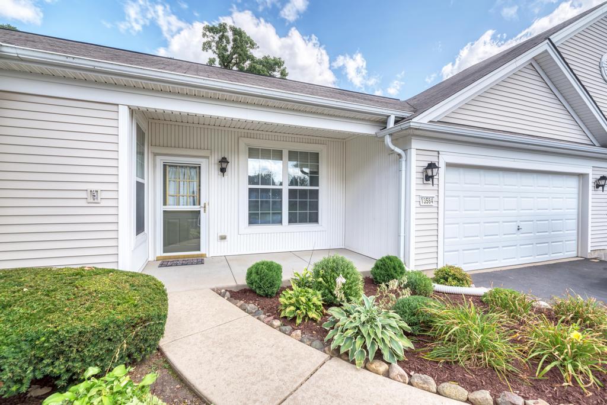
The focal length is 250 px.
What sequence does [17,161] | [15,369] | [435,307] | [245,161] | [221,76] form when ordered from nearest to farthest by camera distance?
[15,369] < [435,307] < [17,161] < [221,76] < [245,161]

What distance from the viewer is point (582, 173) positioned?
230 inches

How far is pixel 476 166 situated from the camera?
15.9 feet

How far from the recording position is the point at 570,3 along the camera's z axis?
6.79 meters

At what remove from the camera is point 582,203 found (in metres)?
5.93

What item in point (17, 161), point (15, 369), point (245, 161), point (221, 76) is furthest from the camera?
point (245, 161)

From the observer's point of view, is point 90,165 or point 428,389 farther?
point 90,165

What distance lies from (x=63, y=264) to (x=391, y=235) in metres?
4.90

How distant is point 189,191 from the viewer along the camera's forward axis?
16.4ft

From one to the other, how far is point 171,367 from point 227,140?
4175 mm

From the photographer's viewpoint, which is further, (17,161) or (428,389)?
(17,161)

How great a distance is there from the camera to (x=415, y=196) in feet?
14.3

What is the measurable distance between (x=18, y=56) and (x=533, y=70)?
27.7 ft

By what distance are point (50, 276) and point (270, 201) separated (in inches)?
148

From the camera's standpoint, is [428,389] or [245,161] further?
[245,161]

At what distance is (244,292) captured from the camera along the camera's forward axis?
3.35 m

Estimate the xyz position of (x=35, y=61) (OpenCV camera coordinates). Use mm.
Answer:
(-2992, -1574, 2781)

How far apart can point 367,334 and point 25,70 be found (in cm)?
463

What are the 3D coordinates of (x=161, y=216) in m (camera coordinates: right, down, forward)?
(-2.72, 0.27, 4.77)

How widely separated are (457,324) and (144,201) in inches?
187

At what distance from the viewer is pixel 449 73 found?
12.6m

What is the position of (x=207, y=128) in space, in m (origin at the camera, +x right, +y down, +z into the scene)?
(-1.93, -1.50, 5.02)

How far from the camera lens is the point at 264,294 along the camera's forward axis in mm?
3154
